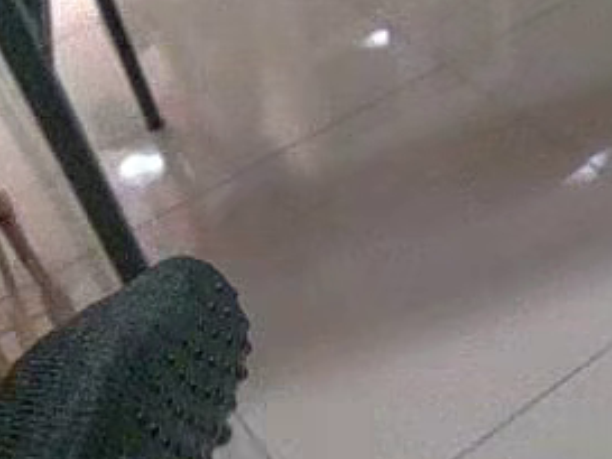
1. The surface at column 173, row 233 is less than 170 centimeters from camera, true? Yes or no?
yes
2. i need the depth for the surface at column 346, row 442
91.7 centimeters
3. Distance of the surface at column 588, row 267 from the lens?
98.5 centimeters
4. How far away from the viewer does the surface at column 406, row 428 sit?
90.9 centimeters
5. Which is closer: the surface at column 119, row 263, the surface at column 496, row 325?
the surface at column 119, row 263
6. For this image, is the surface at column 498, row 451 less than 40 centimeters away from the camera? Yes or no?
no
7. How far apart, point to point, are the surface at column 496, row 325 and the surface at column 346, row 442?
20.2 centimeters
